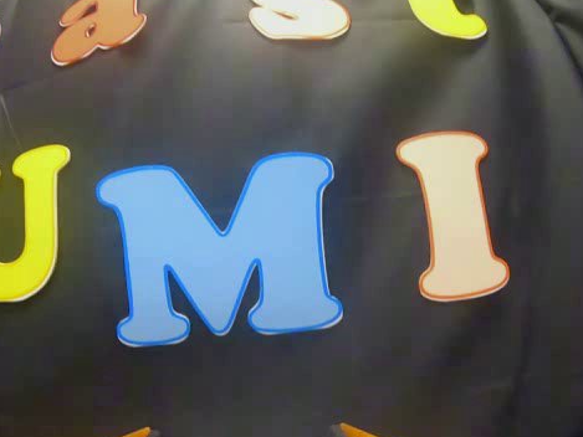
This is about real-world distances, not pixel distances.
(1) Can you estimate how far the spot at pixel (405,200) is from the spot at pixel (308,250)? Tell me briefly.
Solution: ~0.173 m
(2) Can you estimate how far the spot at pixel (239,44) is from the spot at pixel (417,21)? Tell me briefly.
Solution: ~0.336 m
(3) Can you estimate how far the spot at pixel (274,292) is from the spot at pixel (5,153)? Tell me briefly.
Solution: ~0.519 m
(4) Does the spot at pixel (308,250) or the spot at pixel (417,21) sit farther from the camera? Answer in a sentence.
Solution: The spot at pixel (417,21), it's more distant.
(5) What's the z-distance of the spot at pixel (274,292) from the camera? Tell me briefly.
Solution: About 0.535 m.
